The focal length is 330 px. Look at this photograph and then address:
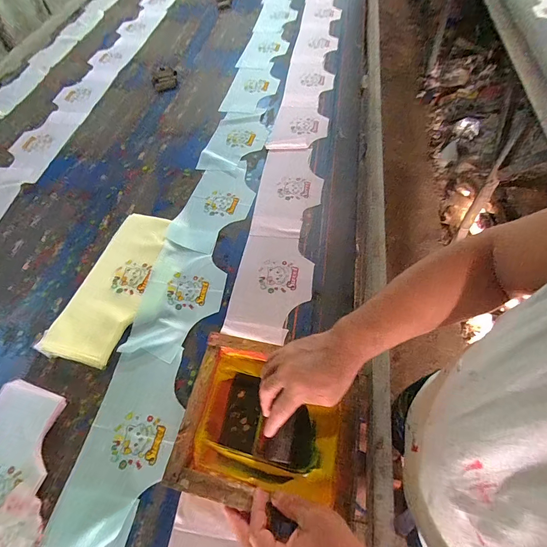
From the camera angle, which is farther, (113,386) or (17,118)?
(17,118)

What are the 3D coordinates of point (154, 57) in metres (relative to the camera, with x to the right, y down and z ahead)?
(-0.453, -0.824, 1.212)

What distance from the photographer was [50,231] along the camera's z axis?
77.7 cm

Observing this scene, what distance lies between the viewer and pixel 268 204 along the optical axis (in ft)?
2.576

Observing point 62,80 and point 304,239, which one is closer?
point 304,239

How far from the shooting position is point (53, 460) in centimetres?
50.6

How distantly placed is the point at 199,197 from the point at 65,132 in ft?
1.815

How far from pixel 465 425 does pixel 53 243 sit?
0.856 meters

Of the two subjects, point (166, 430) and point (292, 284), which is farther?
point (292, 284)

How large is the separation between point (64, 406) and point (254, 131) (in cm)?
80.7

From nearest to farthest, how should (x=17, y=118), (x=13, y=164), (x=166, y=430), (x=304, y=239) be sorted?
1. (x=166, y=430)
2. (x=304, y=239)
3. (x=13, y=164)
4. (x=17, y=118)

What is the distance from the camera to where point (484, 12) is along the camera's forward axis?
206.4 centimetres

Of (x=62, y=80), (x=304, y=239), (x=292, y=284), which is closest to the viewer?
(x=292, y=284)

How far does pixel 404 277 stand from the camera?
0.466 meters

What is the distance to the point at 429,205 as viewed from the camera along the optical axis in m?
2.081

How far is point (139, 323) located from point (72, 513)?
0.287m

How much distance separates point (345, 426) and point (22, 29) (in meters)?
2.661

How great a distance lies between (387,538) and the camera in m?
0.454

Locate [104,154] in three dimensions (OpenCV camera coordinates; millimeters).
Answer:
(-479, -341, 912)

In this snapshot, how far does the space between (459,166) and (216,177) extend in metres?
1.900

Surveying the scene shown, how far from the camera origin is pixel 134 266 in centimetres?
67.8

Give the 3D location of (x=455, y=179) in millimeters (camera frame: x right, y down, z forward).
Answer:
(1160, -604, 2076)

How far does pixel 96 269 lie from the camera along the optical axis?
2.194 feet
